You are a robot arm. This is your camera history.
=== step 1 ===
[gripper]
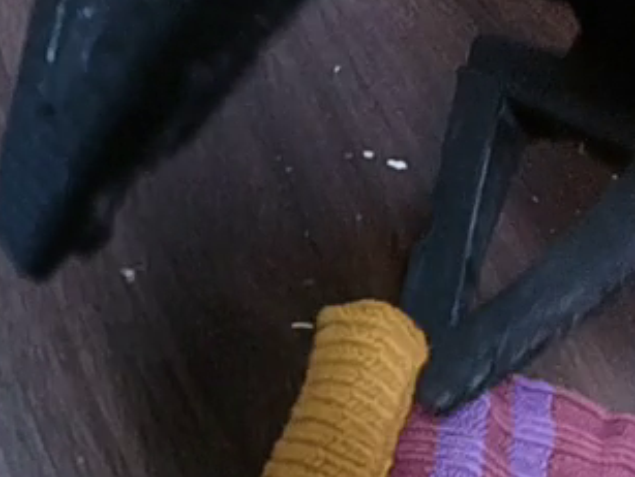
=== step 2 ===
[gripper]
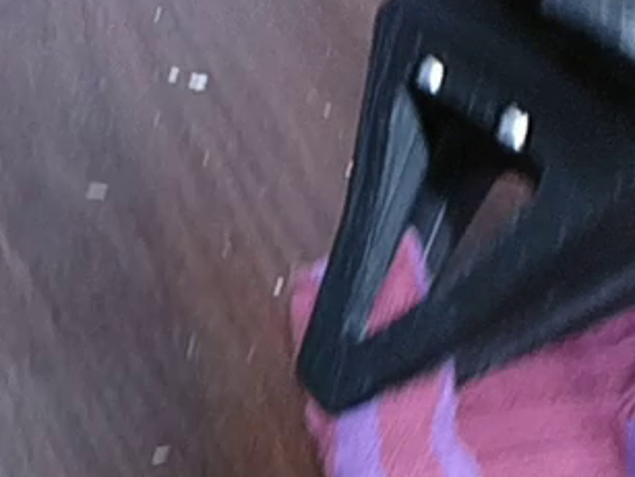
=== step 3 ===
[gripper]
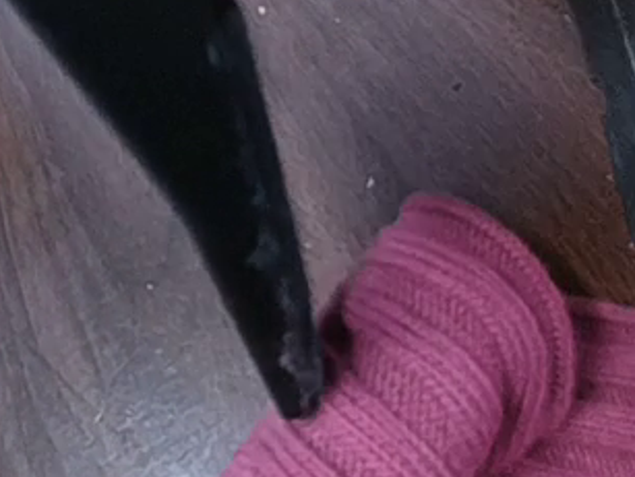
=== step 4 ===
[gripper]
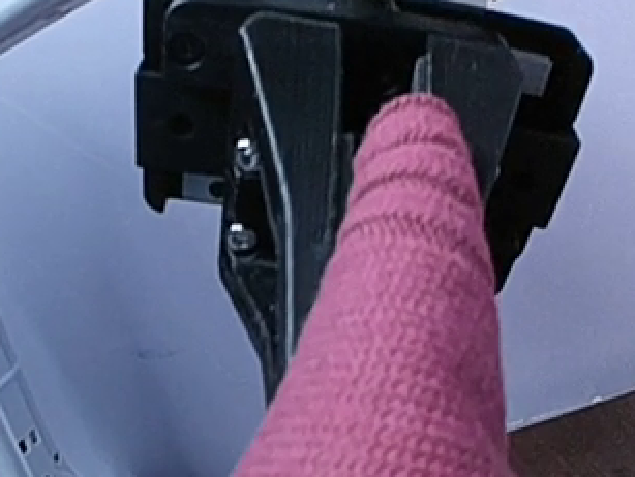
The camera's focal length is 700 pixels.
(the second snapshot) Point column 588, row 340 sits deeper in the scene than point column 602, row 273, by 0.06 m.
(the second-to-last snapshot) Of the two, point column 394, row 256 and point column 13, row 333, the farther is point column 13, row 333.
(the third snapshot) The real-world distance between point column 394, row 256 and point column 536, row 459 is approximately 0.04 m.
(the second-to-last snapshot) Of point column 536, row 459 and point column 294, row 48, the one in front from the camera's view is point column 536, row 459.
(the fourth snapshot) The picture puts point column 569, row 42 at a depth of 0.15 m.
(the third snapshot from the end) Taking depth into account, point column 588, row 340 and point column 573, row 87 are 0.10 m apart.
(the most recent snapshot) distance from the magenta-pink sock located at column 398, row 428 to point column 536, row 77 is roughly 0.11 m
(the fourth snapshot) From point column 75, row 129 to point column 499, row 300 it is 0.44 m.
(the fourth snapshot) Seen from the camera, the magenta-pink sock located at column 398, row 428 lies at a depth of 0.07 m.
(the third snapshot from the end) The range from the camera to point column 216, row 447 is 0.13 m.
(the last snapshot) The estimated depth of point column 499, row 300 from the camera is 0.70 m.
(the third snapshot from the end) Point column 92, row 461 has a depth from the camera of 0.12 m.
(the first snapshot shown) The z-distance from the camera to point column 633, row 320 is 0.16 m.
